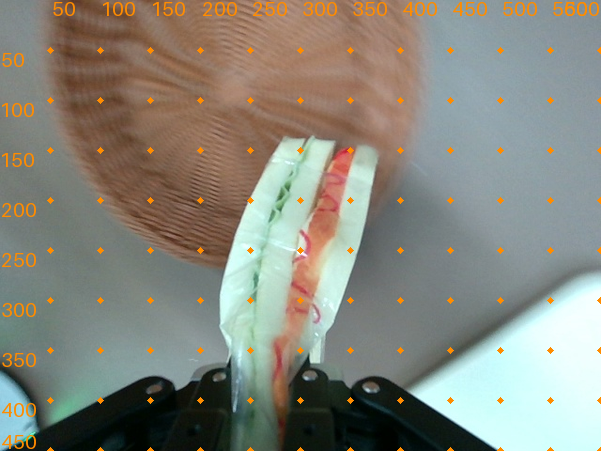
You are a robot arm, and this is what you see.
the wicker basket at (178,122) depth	13.0 inches.
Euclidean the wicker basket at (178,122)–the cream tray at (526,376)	15.5 inches.
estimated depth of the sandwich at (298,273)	5.4 inches.
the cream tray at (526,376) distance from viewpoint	13.1 inches.
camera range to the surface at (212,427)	3.4 inches.
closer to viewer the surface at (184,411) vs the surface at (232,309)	The surface at (184,411).
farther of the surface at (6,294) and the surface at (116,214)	The surface at (6,294).
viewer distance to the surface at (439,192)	11.9 inches.
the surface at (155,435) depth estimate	4.1 inches.
